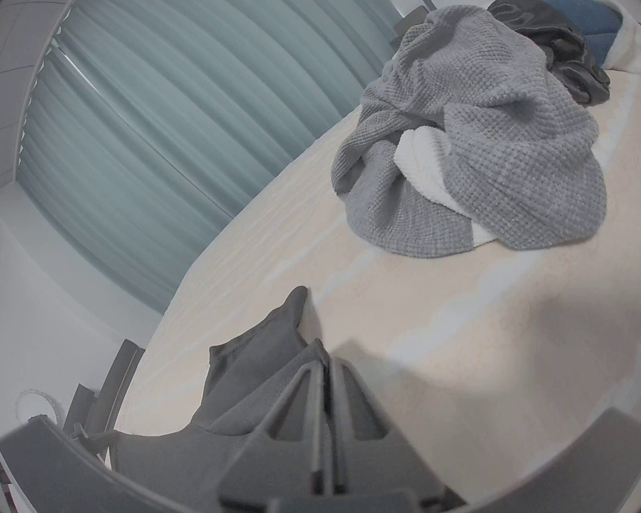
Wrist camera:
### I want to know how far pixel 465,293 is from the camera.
3.5 inches.

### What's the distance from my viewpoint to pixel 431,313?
3.8 inches.

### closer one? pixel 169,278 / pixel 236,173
Pixel 236,173.

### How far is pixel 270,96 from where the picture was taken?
38.3 inches.

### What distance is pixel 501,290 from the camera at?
3.0 inches.

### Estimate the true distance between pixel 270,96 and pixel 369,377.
53.1 inches.

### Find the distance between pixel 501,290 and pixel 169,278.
88.8 inches.

